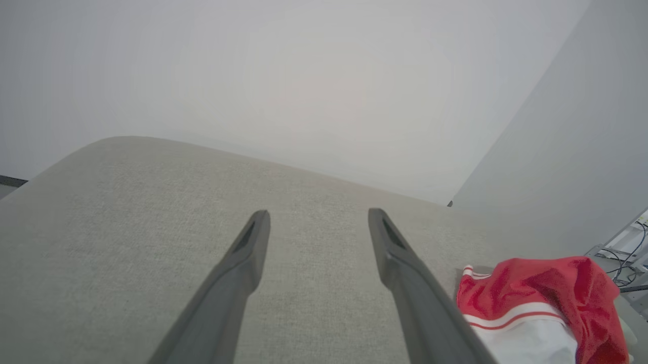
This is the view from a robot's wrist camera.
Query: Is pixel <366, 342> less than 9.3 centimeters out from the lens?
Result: No.
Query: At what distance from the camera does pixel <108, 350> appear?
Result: 16.8 centimeters.
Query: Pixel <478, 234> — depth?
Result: 39.5 centimeters.
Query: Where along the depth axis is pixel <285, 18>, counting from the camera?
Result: 46.5 centimeters.
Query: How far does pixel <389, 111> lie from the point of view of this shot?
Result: 60.2 centimeters.
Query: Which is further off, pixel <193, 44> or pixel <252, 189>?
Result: Pixel <193, 44>.
